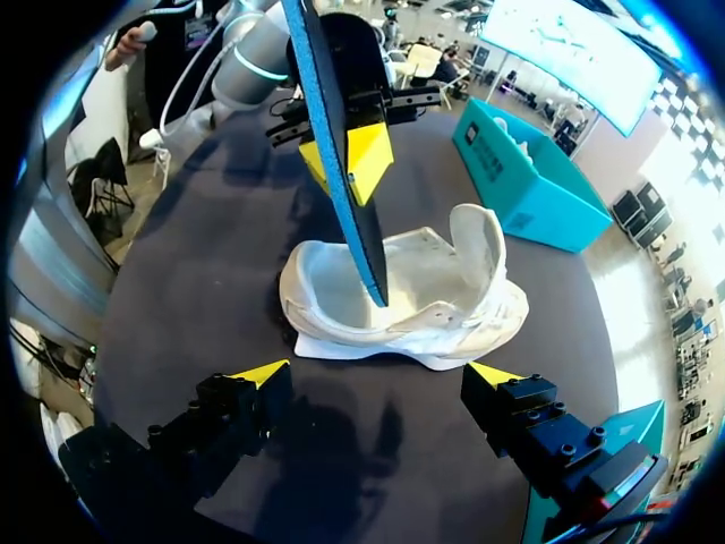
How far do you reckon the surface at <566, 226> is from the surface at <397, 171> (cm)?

36.2

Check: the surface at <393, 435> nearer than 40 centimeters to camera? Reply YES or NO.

YES

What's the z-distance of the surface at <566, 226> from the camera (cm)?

36.1

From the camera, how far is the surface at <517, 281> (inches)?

13.7

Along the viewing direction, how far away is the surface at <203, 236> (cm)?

27.5

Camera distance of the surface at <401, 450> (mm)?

203

